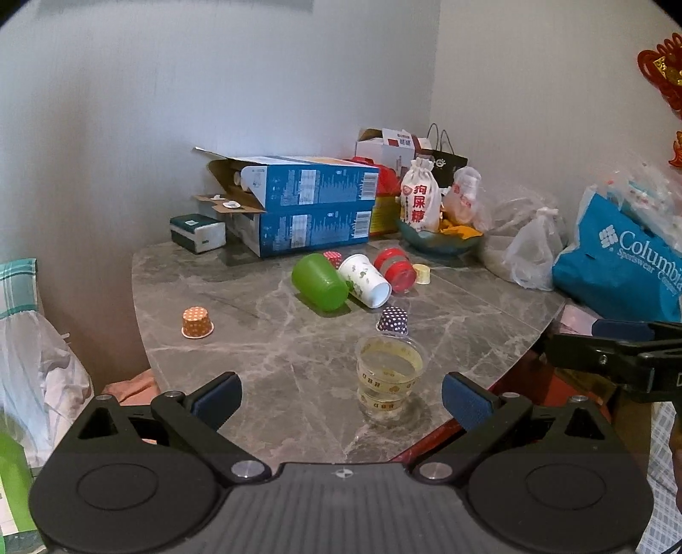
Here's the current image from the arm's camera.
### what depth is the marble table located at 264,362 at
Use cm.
Roughly 38.9 cm from the viewpoint.

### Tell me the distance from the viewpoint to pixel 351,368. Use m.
Looks like 0.396 m.

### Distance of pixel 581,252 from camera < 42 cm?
No.

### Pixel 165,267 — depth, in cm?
59.9 cm.

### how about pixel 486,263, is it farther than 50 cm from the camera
Yes.

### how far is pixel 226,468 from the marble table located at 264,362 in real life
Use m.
Around 0.340 m.

